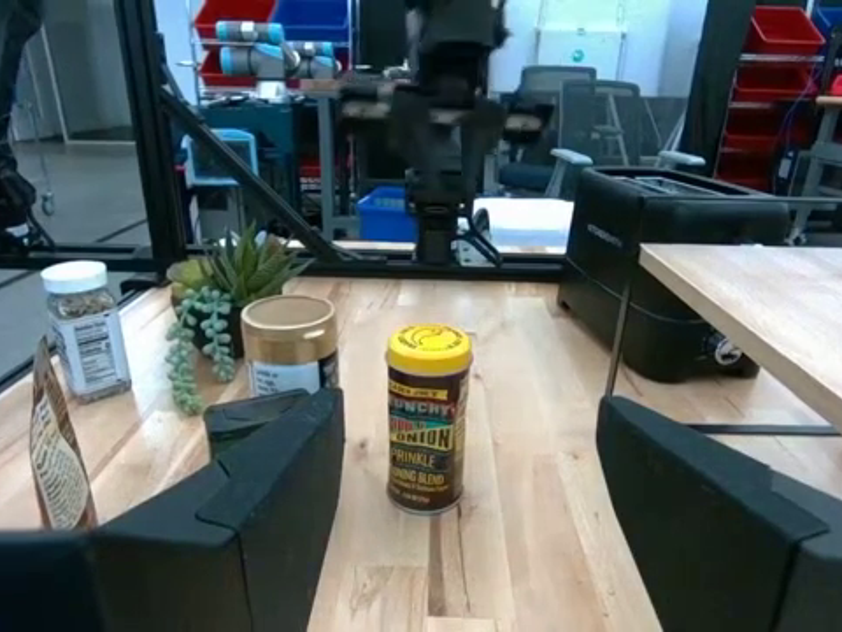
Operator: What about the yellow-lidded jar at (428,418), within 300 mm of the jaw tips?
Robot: Yep.
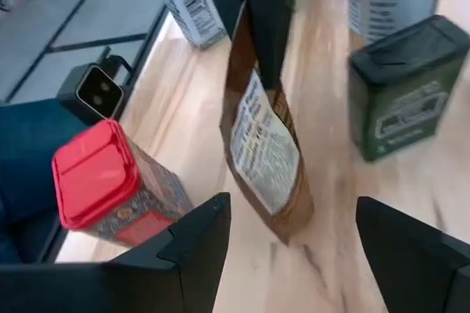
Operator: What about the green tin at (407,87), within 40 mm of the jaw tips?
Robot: Nope.
